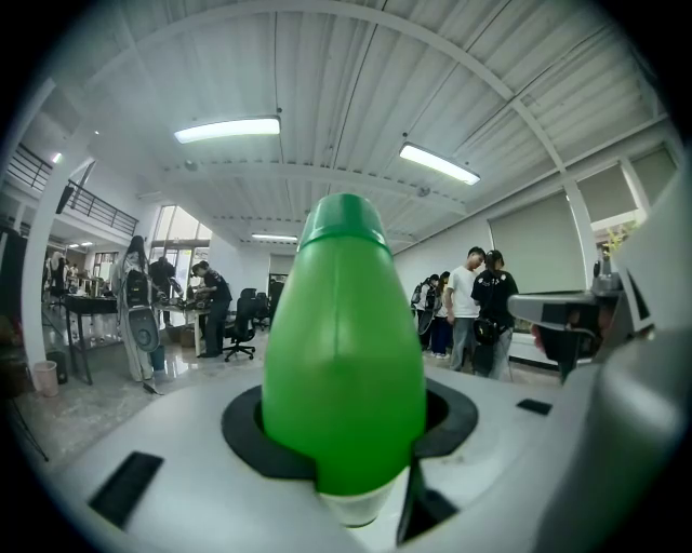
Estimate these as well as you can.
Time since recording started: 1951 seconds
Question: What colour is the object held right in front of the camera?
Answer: It is green.

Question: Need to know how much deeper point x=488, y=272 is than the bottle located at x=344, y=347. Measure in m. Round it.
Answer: 1.3 m

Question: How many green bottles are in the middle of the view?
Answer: Just one.

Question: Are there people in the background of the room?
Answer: Yes, several people.

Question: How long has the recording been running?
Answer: The recording has been running for 1951 seconds.

